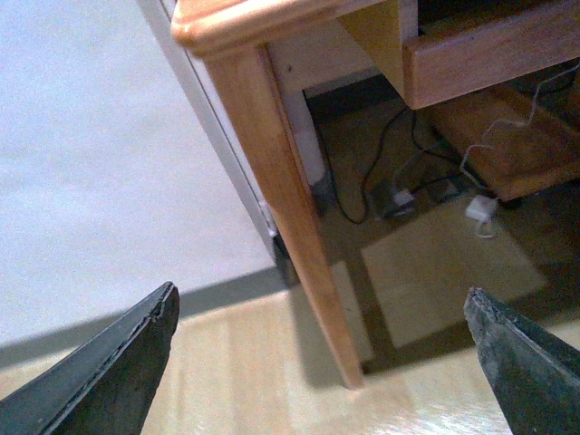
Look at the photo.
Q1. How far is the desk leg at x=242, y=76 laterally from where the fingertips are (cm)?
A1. left by 4.1 centimetres

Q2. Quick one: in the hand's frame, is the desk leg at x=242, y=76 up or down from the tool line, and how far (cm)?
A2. up by 3.3 centimetres

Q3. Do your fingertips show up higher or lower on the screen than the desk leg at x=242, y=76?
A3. lower

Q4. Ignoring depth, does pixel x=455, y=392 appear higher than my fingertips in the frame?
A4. no

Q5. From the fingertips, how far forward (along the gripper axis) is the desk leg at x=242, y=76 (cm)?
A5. around 18.4 centimetres

